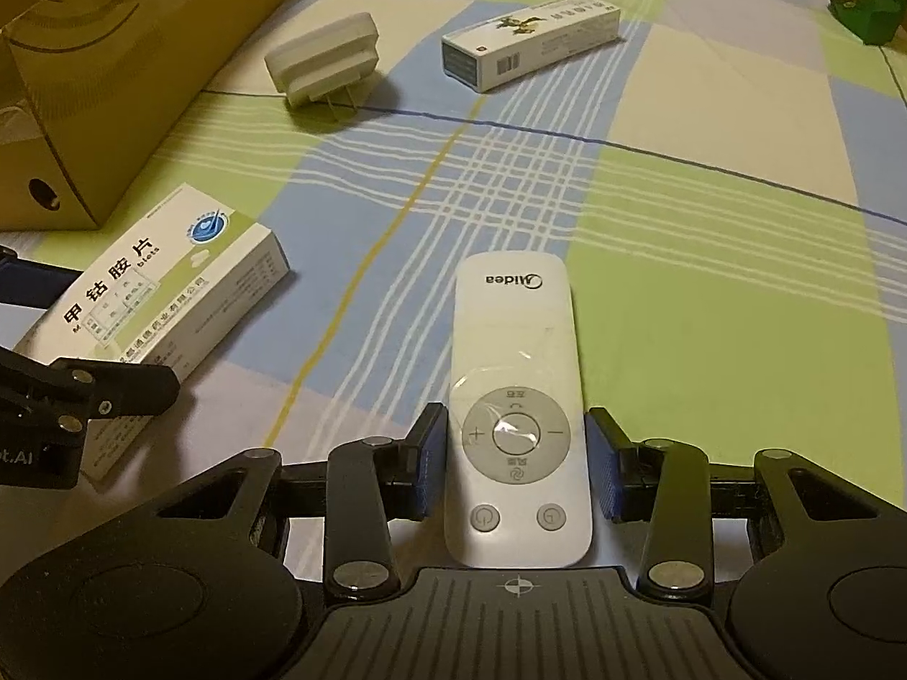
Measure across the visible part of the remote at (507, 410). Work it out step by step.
Real size ≈ 3.6 cm
Edges: (449, 410), (582, 410)
Apparent size = 582 - 449 = 133 px
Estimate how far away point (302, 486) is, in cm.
8.7
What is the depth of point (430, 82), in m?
0.311
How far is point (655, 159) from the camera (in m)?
0.265
